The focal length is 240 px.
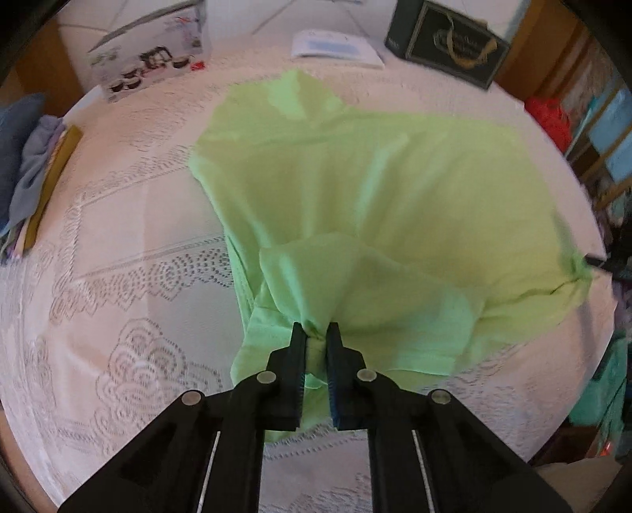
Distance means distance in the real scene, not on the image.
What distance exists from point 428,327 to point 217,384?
15.9cm

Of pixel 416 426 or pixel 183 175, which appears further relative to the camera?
pixel 183 175

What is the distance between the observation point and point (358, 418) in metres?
0.068

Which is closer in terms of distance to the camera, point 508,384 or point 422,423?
point 422,423

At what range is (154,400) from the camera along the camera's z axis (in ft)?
0.463

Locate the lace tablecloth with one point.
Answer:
(119,276)

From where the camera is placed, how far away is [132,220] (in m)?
0.189

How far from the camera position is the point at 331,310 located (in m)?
0.129

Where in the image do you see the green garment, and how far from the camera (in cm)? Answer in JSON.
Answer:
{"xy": [375, 205], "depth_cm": 20.6}

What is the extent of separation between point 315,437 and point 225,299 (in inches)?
4.97

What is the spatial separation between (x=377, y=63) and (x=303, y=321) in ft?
1.627

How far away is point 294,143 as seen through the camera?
0.733 feet

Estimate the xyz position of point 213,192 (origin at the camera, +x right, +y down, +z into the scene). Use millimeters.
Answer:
(-89, -65, 192)

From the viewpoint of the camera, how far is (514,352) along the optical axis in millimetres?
181

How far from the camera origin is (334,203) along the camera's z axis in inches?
8.00

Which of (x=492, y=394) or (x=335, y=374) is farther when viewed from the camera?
(x=492, y=394)

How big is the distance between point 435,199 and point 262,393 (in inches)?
9.00

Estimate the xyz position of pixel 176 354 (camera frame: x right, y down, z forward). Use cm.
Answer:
(-10.7, 6.8, 15.7)

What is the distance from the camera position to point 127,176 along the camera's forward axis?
0.672ft
